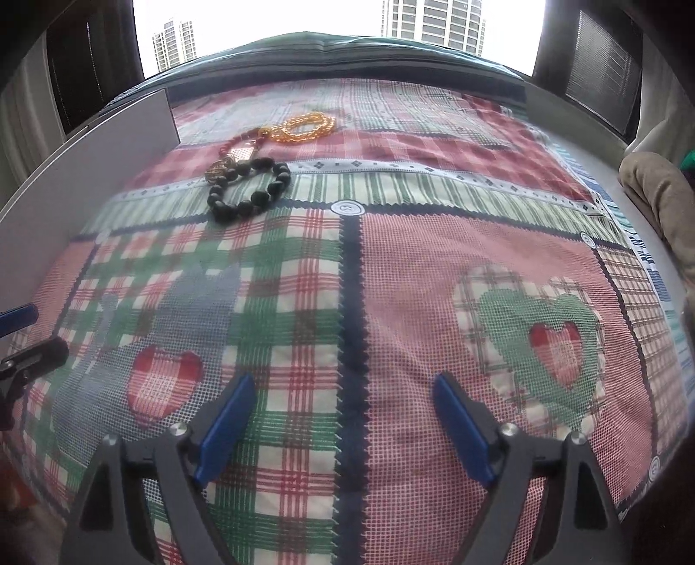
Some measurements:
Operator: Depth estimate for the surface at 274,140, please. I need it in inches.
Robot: around 10.2 in
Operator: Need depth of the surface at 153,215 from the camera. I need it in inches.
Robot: around 7.6 in
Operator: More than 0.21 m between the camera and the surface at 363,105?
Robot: yes
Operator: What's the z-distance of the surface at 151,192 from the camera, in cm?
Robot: around 21.7 cm
